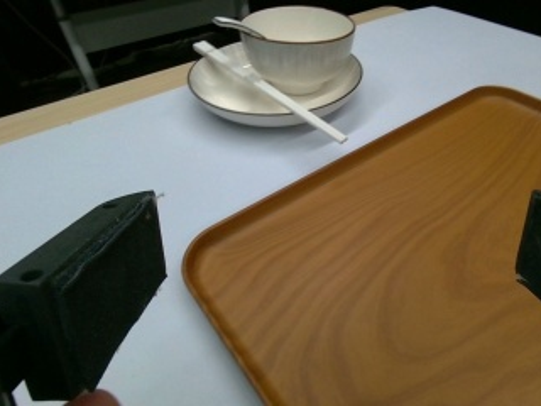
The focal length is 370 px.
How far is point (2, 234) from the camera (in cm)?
25.7
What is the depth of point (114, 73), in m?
1.622
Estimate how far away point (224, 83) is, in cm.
40.4
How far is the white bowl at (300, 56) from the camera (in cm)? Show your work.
Real size ~ 10.1 cm
Opposite edges: (245, 50), (350, 50)
Apparent size = 350 - 245 = 105 px
Depth = focal length * real size / apparent size = 370 * 10.1 / 105 = 35.6 cm
